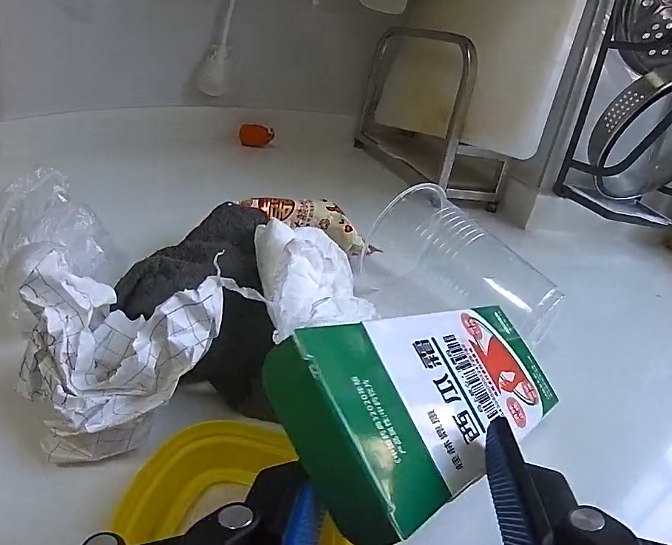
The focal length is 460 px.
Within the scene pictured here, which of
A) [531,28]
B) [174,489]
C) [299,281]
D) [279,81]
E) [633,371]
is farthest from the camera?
[279,81]

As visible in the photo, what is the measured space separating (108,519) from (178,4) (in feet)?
1.734

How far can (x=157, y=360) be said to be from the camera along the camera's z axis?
13.5 centimetres

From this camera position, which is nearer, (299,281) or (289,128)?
(299,281)

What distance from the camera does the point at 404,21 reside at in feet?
1.646

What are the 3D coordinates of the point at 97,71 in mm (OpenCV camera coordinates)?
(-294, -246, 455)

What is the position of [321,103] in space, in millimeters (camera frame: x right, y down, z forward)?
(-25, -223, 573)

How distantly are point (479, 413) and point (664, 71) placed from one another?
1.264 feet

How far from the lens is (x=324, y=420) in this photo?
0.088 meters

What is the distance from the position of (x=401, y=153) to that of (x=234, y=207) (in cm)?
31.4

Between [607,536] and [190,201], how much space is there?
13.93 inches

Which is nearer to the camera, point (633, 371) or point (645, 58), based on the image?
point (633, 371)

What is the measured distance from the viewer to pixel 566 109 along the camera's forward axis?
14.98 inches

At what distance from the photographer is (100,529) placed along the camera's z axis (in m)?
0.116

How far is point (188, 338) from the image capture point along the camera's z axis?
0.465ft

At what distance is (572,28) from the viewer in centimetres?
29.4

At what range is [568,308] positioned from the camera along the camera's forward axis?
11.57 inches

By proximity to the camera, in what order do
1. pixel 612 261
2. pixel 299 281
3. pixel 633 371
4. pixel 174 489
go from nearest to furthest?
pixel 174 489 < pixel 299 281 < pixel 633 371 < pixel 612 261

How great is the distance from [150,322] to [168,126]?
0.451 meters

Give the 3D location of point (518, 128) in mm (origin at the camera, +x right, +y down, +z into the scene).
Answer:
(142, -120, 333)

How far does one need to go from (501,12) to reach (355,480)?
1.358 feet

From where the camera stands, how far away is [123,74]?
470 millimetres
